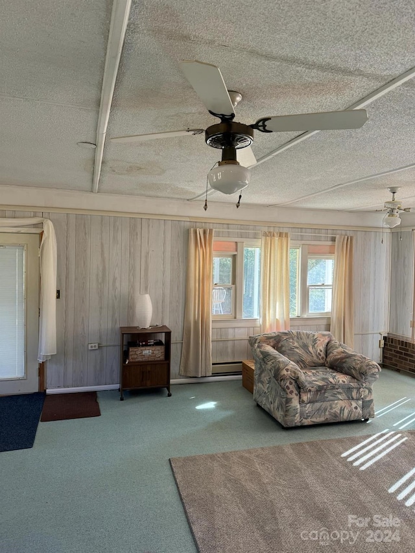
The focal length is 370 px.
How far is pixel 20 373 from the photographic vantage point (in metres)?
4.54

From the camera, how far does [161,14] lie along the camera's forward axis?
1278mm

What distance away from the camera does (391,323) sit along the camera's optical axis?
244 inches

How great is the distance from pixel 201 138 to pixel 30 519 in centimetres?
268

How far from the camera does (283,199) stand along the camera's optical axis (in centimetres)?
480

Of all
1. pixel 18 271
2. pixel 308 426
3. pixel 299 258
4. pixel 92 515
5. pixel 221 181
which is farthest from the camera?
pixel 299 258

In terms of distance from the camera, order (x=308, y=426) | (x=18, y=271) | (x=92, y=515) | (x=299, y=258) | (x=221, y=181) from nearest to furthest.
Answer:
(x=221, y=181), (x=92, y=515), (x=308, y=426), (x=18, y=271), (x=299, y=258)

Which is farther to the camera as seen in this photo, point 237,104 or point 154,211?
point 154,211

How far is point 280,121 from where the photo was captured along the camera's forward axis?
5.46ft

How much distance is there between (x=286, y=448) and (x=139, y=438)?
52.7 inches

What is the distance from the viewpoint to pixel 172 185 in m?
4.11

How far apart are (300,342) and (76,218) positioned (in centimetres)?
313

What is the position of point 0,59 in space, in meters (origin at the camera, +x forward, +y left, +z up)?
(1.57, 0.87, 0.91)

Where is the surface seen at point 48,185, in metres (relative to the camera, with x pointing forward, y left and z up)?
(4.25, 1.82, 1.04)

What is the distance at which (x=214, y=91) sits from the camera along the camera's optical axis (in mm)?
1427

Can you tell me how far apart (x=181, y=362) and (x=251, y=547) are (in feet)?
10.0

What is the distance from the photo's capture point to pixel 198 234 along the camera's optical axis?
5.06 meters

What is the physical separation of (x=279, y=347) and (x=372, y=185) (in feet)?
6.72

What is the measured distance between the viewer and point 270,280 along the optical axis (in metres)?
5.44

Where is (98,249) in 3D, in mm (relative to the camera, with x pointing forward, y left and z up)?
(4730, 1388, 346)

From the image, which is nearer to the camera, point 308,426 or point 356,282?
point 308,426

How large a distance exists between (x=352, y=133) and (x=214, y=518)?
259 cm

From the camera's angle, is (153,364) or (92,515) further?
(153,364)
